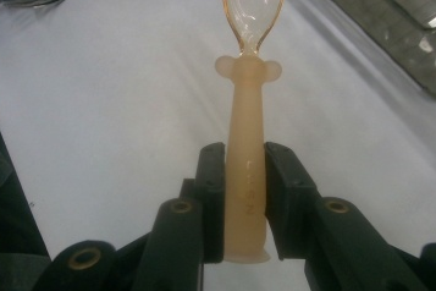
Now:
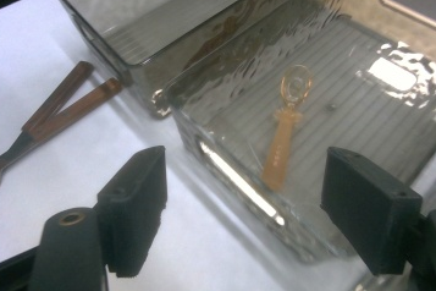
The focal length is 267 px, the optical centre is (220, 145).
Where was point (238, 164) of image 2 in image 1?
out of view
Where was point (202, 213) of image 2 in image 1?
[312, 36]
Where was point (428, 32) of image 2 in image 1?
out of view
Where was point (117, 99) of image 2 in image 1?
out of view
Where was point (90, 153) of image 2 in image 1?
out of view
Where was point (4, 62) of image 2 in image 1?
out of view
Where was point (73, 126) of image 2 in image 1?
out of view
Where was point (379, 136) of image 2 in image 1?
out of view
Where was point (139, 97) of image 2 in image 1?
out of view
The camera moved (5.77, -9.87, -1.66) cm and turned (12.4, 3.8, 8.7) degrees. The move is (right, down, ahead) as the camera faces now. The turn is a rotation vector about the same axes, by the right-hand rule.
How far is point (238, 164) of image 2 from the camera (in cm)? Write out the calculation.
Same point in image 1: out of view, so can't triangulate
Depth by eye ≈ 15.5 cm
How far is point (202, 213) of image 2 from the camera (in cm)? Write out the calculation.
Same point in image 1: (312, 36)
Lens distortion: small
Without the rotation = (312, 36) rotated by (-12.4, -3.8, -8.7) degrees = (276, 90)
Disparity in y = 90 − 213 = -123 px
Pixels from centre = 90 − 145 = -55 px
Depth = (focal length × move down − pixels from centre × move ahead) / disparity = (267 × (-9.87) − (-55) × (-1.66)) / (-123) = (-2635.29 − 91.3) / (-123) = -2726.59 / (-123) = 22.2 cm
